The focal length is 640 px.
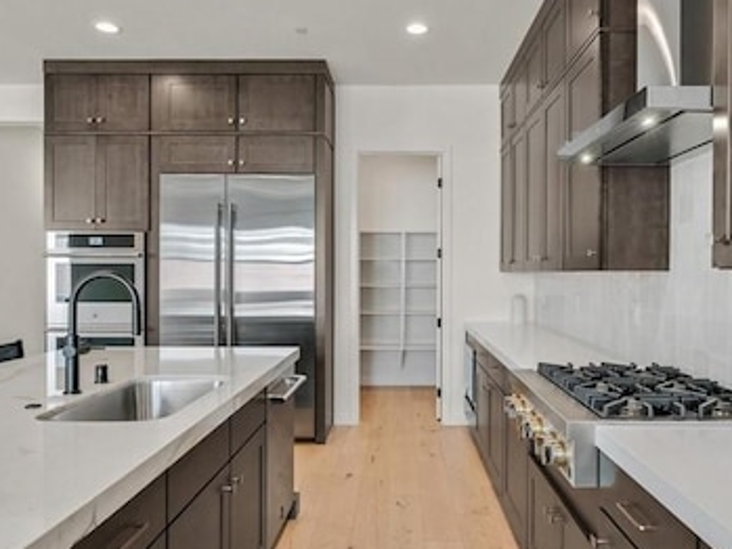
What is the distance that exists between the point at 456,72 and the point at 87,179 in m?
2.89

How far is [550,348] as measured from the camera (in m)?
3.33

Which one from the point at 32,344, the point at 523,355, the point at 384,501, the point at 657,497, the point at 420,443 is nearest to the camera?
the point at 657,497

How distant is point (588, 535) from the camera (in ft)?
5.78

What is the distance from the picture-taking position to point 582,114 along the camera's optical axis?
2703 millimetres

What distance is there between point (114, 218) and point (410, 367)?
11.4ft

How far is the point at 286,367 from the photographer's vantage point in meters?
3.01

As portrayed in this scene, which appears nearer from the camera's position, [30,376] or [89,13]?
[30,376]

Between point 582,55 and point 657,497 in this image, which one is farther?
point 582,55

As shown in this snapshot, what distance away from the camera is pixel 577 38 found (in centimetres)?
277

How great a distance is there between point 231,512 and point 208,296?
2.79 meters

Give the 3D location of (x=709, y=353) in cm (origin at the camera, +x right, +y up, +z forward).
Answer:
(121, -28, 220)

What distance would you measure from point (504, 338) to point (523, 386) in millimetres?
1527

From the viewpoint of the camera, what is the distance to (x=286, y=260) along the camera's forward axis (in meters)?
4.77

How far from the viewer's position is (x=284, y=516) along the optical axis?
124 inches

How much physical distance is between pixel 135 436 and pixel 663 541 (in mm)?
1147

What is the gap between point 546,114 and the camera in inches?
134

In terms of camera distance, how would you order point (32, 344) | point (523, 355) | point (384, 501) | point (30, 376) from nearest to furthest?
1. point (30, 376)
2. point (523, 355)
3. point (384, 501)
4. point (32, 344)

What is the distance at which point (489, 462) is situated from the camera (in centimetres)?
378

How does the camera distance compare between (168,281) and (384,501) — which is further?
(168,281)

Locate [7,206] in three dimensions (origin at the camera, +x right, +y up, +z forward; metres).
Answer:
(-3.43, 0.66, 6.35)

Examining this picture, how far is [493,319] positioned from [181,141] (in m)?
2.83

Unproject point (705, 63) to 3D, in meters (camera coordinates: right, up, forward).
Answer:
(1.03, 0.64, 1.90)
